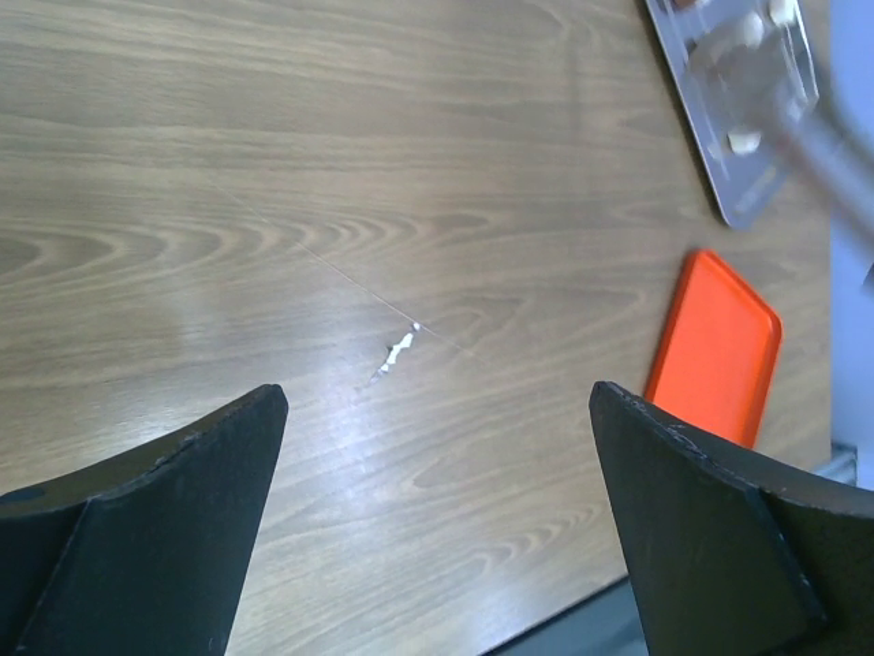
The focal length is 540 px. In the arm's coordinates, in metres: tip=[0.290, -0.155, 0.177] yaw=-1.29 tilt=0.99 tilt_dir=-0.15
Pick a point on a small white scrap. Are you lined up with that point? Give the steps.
Small white scrap: pixel (404, 342)
Spot straight below the gripper: (272, 361)
Gap right in the picture ≈ 0.084 m
Gap up in the picture ≈ 0.009 m
Picture right, in the arm's axes = (cos(yaw), sin(yaw)) = (cos(-1.29), sin(-1.29)) = (0.277, -0.961)
Picture up, in the arm's axes = (-sin(yaw), cos(yaw)) = (0.961, 0.277)
Move = gap right × picture right + gap up × picture up = 0.084 × (0.277, -0.961) + 0.009 × (0.961, 0.277) = (0.032, -0.078) m
Target = tip + move = (0.290, -0.155) + (0.032, -0.078) = (0.322, -0.233) m
Distance to move = √(0.032² + (-0.078)²) = 0.084 m
Lined up (within 0.02 m)? 0.084 ≥ 0.02, so no
